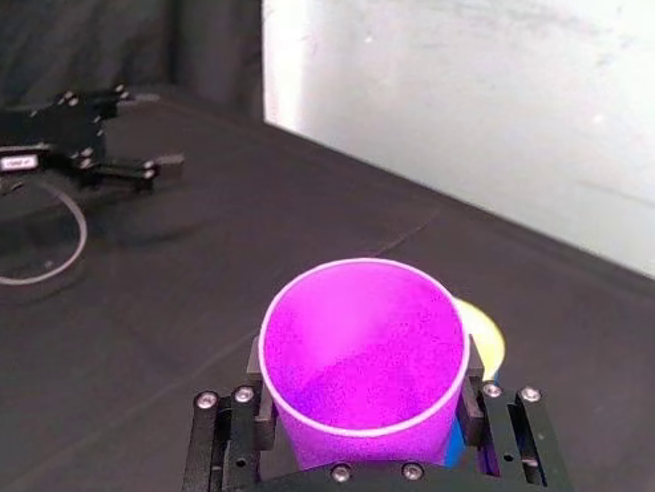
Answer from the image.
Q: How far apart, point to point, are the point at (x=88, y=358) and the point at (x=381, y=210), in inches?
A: Best guess: 11.8 in.
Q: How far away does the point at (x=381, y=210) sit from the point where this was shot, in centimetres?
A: About 52.7 cm.
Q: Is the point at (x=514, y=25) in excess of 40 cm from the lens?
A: Yep
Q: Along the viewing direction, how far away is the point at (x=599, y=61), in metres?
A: 0.646 m.
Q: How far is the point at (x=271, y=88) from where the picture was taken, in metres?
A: I'd estimate 1.077 m.
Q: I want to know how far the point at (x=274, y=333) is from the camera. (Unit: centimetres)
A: Around 16.9 cm.
